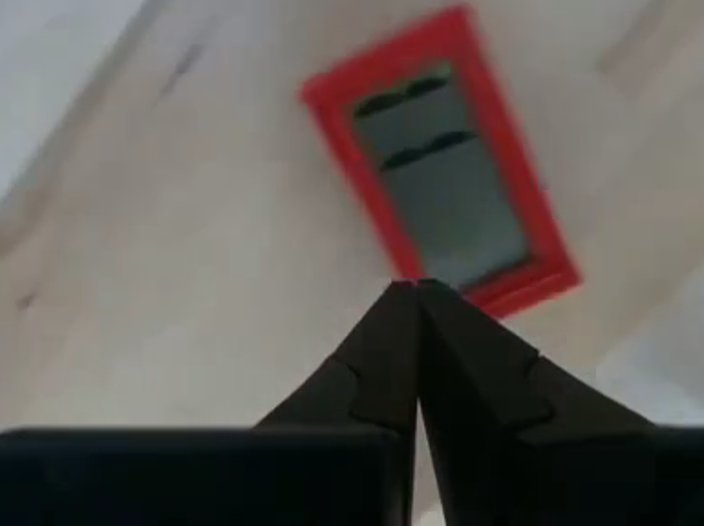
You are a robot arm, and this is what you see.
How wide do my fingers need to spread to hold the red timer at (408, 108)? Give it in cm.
About 3.6 centimeters.
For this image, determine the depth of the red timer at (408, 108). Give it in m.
0.124 meters from the camera.
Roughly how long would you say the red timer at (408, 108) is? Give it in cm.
Maybe 6.8 centimeters.
